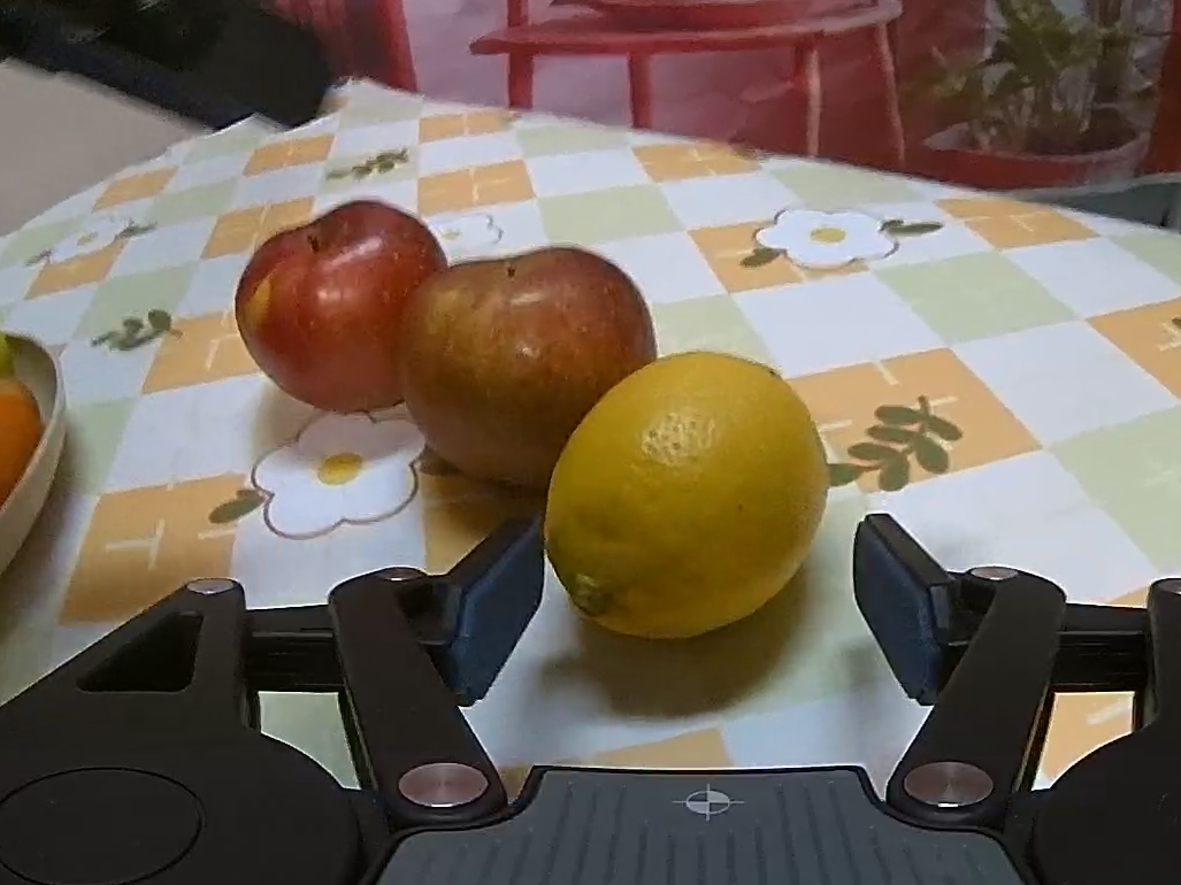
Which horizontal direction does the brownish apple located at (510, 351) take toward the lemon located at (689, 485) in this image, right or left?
right
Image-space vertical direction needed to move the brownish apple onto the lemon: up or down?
down
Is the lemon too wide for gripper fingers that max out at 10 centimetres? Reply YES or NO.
NO.
